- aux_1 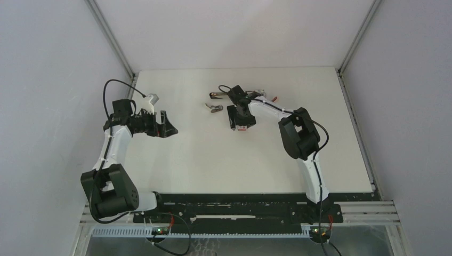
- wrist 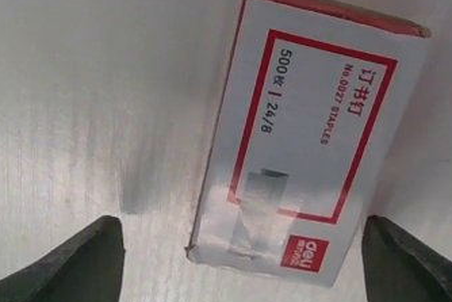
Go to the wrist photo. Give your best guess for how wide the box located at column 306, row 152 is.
40 mm
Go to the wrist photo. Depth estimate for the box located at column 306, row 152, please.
134 mm
